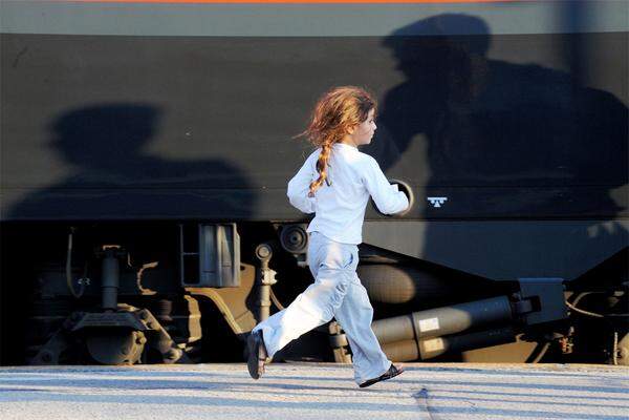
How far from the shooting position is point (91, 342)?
1273cm

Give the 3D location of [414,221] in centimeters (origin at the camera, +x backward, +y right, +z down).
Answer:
(-1187, 55, 6)

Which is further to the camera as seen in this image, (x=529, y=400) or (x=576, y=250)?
(x=576, y=250)

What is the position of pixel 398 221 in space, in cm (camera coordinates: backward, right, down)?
(-1188, 47, 6)

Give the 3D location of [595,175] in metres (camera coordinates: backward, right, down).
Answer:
(-11.86, 1.55, -0.19)

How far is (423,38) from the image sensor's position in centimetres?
1185

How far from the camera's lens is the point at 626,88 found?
11859 millimetres

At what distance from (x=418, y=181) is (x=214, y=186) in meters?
1.13

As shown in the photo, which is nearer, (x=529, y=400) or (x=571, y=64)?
(x=529, y=400)

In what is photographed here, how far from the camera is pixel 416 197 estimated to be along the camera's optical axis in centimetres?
1185

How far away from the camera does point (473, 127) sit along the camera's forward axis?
1188 centimetres

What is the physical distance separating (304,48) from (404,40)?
1.81 feet

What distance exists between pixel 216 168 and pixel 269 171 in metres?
0.29

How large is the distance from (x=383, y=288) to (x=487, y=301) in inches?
23.8

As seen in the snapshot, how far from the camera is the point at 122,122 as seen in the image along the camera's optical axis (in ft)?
38.9

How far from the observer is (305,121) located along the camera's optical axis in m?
11.9

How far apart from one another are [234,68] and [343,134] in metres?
2.84

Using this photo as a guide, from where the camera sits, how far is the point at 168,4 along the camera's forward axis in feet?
38.8

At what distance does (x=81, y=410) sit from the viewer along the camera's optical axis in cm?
849

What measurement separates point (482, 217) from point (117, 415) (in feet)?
13.1

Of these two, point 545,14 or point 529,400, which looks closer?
point 529,400
